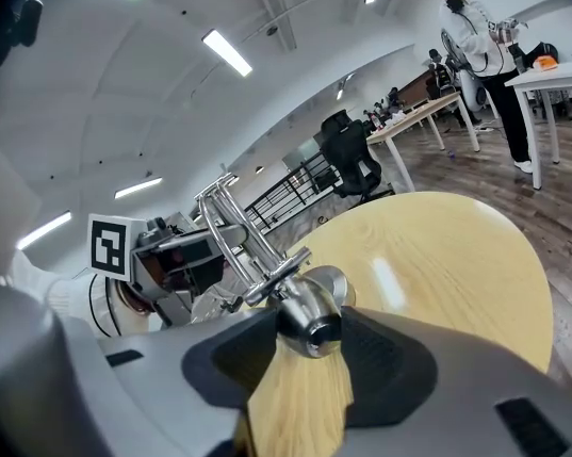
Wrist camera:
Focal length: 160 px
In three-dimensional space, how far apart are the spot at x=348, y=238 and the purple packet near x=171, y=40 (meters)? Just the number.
Purple packet not found.
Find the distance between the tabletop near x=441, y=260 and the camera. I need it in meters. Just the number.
0.16
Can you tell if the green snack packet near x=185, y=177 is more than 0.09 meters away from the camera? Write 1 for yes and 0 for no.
Green snack packet not visible.
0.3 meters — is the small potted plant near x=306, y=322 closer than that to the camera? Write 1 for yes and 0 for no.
Small potted plant not found.
